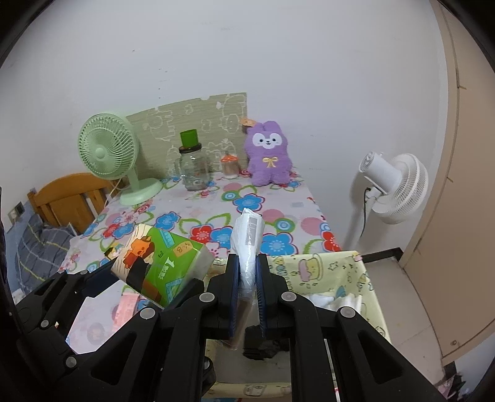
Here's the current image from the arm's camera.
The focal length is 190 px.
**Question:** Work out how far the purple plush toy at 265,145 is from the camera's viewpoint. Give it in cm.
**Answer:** 54.7 cm.

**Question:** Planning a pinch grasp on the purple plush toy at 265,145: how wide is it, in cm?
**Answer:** 12.1 cm.

